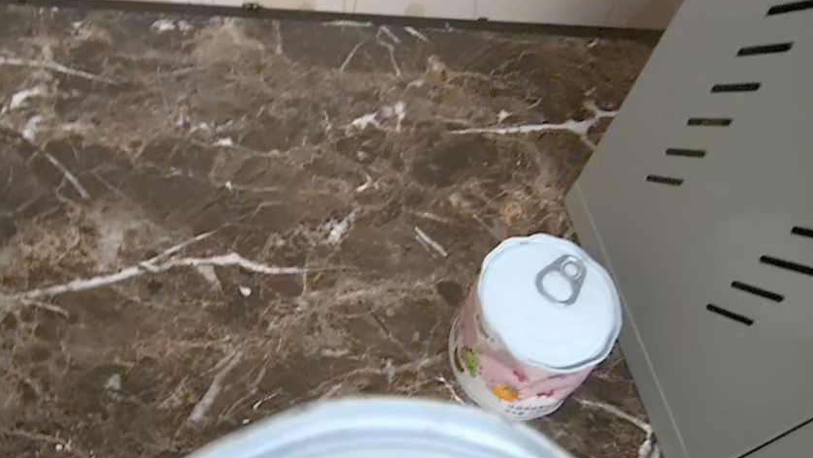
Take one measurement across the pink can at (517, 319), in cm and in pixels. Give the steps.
Real span: about 7.0 cm
Endpoints: (468, 294), (599, 361)
Span in pixels = sqrt((599 - 468)^2 + (361 - 294)^2) = 147 px
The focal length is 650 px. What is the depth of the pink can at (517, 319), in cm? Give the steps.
Depth = focal length * real span / span in pixels = 650 * 7.0 / 147 = 31.0 cm
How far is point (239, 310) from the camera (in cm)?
36.5
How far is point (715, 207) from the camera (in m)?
0.31
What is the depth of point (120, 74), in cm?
43.4
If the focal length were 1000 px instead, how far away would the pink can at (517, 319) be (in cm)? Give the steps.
Depth = focal length * real span / span in pixels = 1000 * 7.0 / 147 = 47.6 cm
